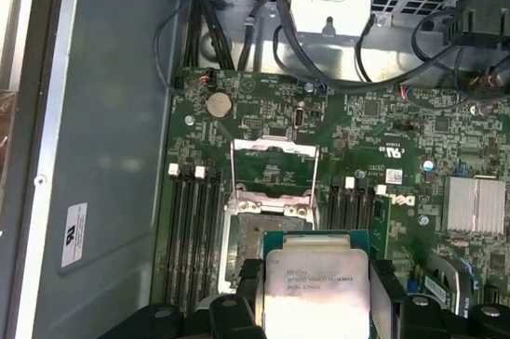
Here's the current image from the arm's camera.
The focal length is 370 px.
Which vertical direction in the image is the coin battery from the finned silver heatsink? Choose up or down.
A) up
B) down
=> A)
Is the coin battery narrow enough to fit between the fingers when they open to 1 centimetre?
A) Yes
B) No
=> B)
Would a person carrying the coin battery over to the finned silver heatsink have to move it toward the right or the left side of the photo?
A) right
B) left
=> A)
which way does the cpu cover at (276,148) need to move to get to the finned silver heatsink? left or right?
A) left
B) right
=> B)
